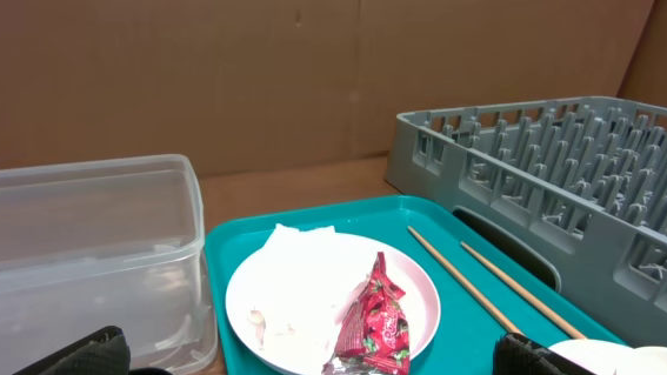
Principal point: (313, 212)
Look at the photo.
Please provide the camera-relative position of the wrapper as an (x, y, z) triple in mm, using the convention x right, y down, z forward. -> (43, 80, 276)
